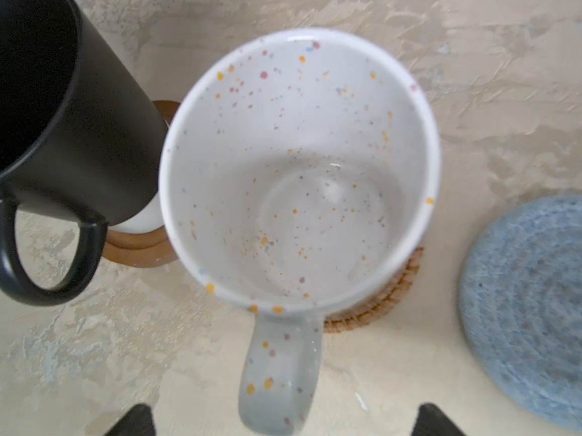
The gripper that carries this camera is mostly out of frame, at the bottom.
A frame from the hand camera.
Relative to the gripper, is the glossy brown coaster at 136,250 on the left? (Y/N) Y.
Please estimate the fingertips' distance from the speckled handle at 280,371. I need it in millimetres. The speckled handle at 280,371 sits 14 mm from the gripper's fingertips.
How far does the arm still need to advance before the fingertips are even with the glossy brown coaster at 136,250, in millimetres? Moving straight along its axis, the tool tip reaches the level of the glossy brown coaster at 136,250 after 130 mm.
